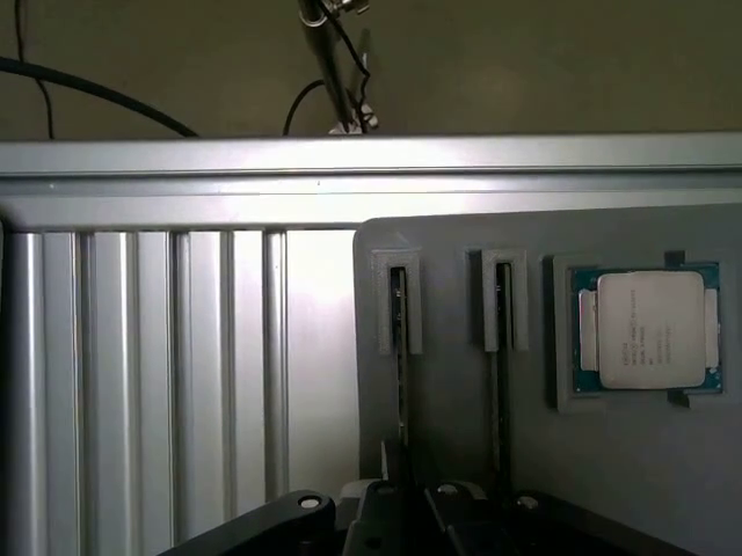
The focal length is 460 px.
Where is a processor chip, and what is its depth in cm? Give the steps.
Pixel: (650, 309)
Endpoints: (651, 271), (651, 388)
Size in the image = 388 − 271 = 117 px
Real size ≈ 4.2 cm
Distance from the camera = focal length × real size ÷ size in the image = 460 × 4.2 ÷ 117 = 16.5 cm
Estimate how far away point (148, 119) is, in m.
1.042
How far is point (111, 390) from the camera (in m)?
0.188
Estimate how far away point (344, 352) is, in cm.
18.5
